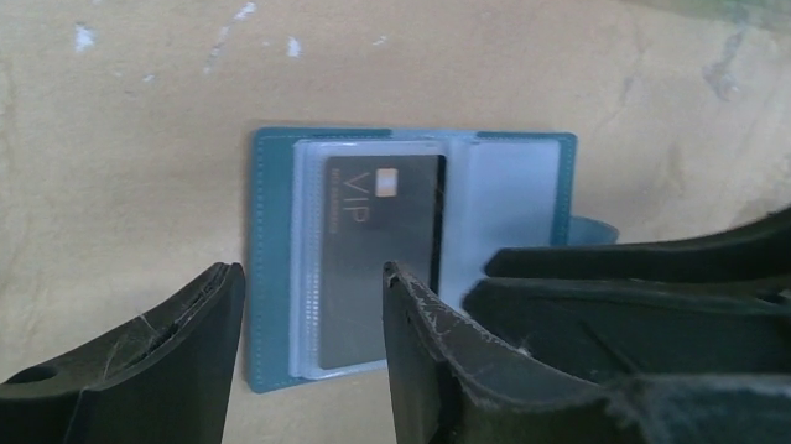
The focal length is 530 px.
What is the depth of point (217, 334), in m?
0.112
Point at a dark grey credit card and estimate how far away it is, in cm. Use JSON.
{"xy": [383, 191], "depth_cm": 20.8}
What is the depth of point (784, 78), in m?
0.344
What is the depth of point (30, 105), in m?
0.163
